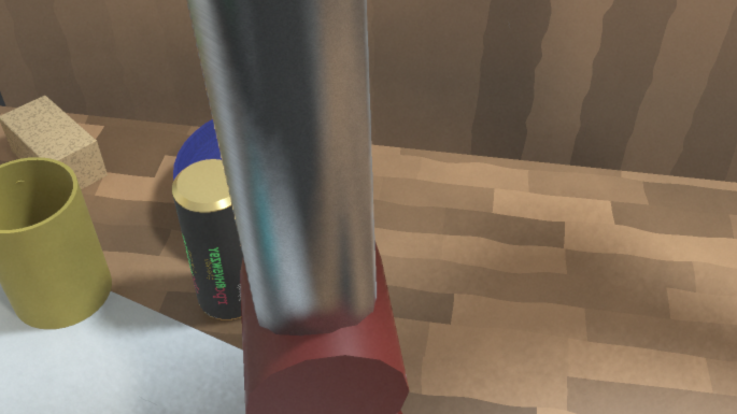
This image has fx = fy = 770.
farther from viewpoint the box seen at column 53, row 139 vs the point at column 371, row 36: point at column 371, row 36
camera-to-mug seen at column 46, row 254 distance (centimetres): 56
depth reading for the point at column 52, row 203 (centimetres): 63
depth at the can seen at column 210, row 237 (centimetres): 55
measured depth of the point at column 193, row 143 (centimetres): 71
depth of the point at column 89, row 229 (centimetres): 60
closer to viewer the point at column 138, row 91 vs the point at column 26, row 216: point at column 26, row 216
